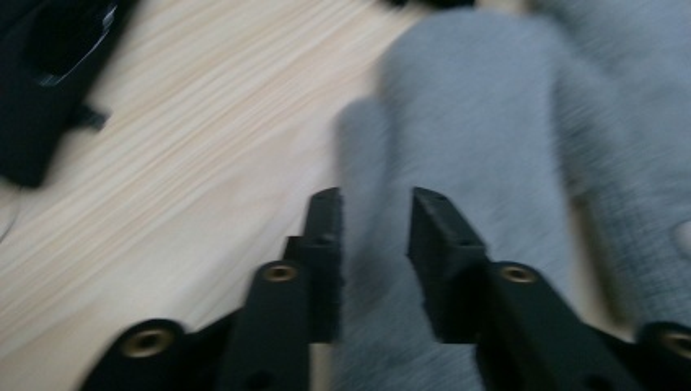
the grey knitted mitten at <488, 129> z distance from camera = 170 mm
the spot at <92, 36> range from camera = 183 mm
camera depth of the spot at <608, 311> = 155 mm
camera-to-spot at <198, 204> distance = 163 mm
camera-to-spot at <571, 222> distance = 169 mm
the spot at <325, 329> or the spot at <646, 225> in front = The spot at <325, 329>
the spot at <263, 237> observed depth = 159 mm
